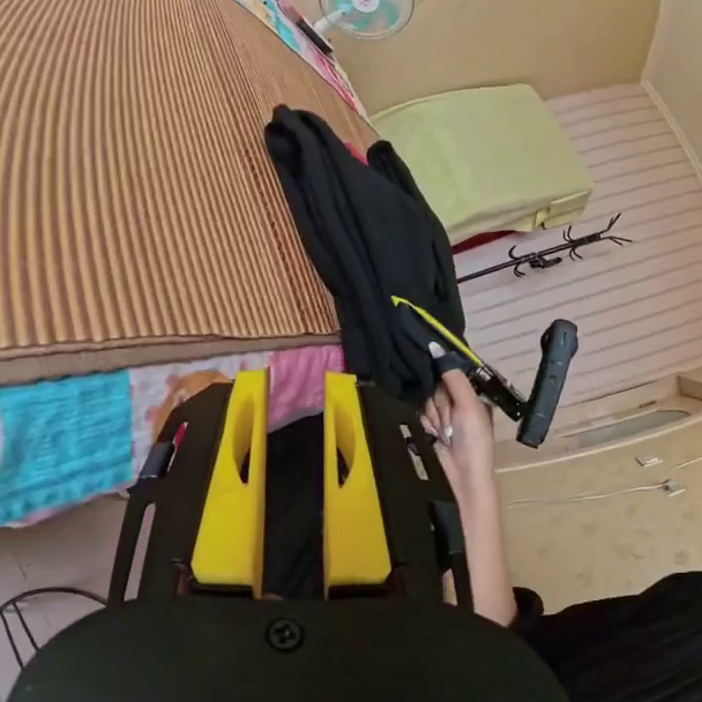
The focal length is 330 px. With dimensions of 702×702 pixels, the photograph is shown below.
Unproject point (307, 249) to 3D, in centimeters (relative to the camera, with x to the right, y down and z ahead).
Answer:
(-4.2, -10.3, 32.4)

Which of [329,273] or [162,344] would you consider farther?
[329,273]

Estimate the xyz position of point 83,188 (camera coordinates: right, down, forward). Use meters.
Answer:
(-0.143, -0.096, 0.131)

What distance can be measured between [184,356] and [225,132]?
0.786 feet

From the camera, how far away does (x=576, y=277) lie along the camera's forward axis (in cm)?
187.4

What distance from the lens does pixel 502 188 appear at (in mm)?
1623

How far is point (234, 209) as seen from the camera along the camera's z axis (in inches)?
9.57

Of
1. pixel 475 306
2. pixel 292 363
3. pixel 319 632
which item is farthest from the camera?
pixel 475 306

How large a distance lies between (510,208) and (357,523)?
2.010 meters

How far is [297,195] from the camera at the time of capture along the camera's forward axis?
12.67 inches

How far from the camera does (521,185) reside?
5.242ft

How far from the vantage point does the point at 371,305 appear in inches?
12.76

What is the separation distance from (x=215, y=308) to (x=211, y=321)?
0.010 meters

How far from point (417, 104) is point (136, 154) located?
2088 mm

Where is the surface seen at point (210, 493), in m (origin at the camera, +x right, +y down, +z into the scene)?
(-0.034, 0.035, 0.070)

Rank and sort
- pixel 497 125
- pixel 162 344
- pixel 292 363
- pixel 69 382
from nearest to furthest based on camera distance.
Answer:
pixel 69 382 < pixel 162 344 < pixel 292 363 < pixel 497 125

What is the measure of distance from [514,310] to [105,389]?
2.307 meters

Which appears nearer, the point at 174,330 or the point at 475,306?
the point at 174,330

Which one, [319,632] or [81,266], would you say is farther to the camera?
[81,266]

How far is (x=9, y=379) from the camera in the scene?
0.279 ft

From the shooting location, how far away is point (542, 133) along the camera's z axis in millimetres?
1536

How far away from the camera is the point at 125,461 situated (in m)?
0.136

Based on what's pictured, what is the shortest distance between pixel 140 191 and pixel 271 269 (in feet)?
0.405
